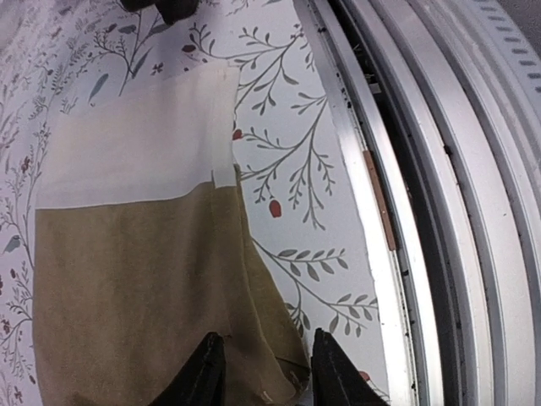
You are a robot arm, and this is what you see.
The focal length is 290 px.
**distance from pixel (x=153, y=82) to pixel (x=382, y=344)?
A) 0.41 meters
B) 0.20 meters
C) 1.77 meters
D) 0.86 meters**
B

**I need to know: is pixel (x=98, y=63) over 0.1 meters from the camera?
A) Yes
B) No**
A

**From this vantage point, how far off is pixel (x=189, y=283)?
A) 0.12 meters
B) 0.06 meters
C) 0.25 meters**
A

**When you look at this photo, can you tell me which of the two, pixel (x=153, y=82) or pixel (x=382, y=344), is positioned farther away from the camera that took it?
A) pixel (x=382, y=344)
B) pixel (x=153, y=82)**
B

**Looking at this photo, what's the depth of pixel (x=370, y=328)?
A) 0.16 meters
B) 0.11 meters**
B

